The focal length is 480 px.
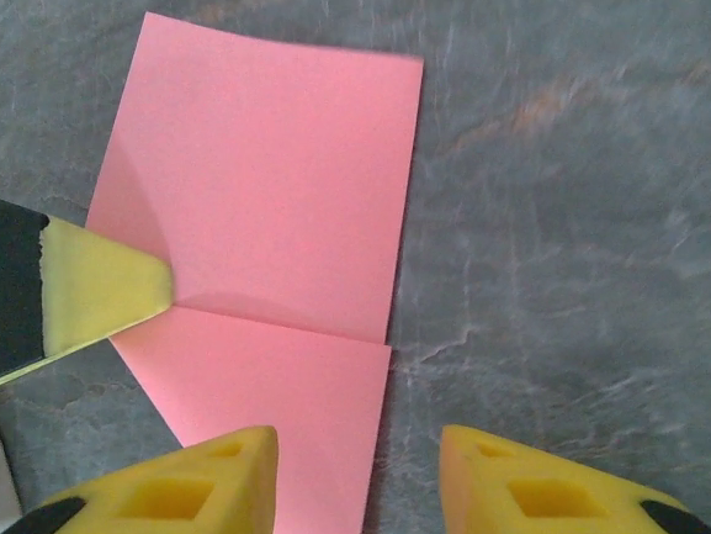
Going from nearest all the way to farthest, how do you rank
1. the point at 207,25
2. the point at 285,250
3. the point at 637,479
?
the point at 637,479 → the point at 285,250 → the point at 207,25

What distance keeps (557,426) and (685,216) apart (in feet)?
0.217

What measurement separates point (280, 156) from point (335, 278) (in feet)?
0.169

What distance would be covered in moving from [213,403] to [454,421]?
0.263 ft

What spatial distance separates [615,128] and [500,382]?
0.082 meters

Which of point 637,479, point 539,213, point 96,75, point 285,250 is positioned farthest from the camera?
point 96,75

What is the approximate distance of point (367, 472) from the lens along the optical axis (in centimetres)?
15.0

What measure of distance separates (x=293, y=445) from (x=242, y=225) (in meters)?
0.078

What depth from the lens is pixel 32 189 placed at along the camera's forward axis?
26.4 cm

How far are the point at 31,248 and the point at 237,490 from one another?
89 mm

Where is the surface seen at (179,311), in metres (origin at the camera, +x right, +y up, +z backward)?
(-0.062, -0.016, -0.169)

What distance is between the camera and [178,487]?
0.233ft

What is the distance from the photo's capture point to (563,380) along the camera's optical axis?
0.133 metres

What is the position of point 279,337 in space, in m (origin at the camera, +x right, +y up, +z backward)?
(-0.026, -0.024, -0.163)

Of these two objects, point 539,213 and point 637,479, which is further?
point 539,213

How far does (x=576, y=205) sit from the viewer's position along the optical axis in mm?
141

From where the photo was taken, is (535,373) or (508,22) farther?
(508,22)

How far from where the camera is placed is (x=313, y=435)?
156 mm

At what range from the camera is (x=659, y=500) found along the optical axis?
6.4 centimetres

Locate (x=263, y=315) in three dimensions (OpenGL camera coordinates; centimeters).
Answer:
(-3.2, -1.7, -16.6)

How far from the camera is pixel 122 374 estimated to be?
20.6 centimetres

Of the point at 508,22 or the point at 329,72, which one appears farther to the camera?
the point at 329,72

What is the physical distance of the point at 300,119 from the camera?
0.597 ft
